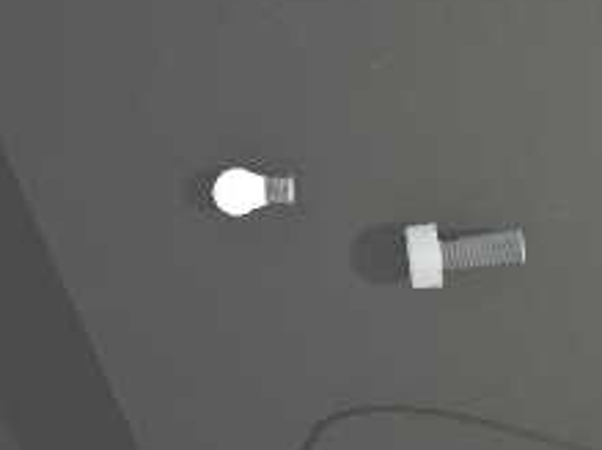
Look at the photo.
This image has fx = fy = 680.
How far would I have to move to get from the bolt located at (457, 253) to the bulb located at (251, 190) in a straight line? Measure in centimetres.
Answer:
12.9 cm
Where along the depth axis is the bulb located at (251, 190), counting from the camera? Measure in centimetres.
Answer:
42.0 cm
How far from the camera would you say the bolt located at (457, 253) is? Measure in centimetres.
Answer:
41.1 cm
Quick one: depth of the point at (232, 185)? Measure in centimetres.
Answer:
41.8 cm
Is the point at (78, 234) less than 30 cm from the camera?
Answer:
No
Please estimate how far the point at (130, 366) lies from the point at (78, 234). Measure in centimetres.
Answer:
10.1 cm
